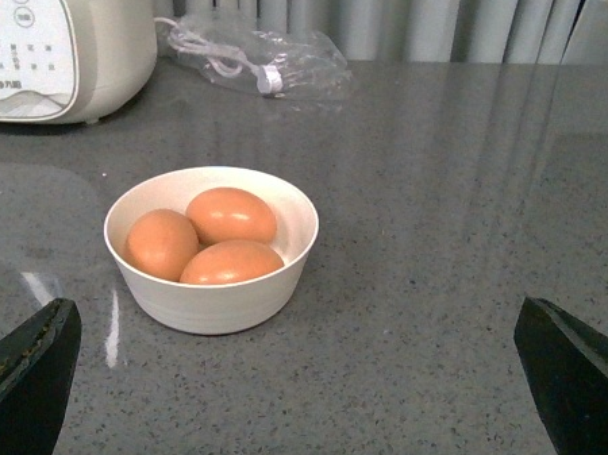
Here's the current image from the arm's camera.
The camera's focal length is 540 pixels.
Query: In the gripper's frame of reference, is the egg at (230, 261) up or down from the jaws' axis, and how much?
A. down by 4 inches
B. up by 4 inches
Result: A
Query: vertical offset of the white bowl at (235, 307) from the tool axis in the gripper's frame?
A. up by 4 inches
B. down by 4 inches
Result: B
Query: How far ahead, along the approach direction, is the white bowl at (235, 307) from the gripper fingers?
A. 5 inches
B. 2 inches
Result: A
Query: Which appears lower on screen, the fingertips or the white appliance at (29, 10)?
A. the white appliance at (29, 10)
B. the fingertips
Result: B
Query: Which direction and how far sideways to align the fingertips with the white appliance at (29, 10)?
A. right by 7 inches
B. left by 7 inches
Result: B
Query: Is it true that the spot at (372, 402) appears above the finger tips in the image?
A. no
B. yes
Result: A
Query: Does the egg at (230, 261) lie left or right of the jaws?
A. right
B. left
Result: B
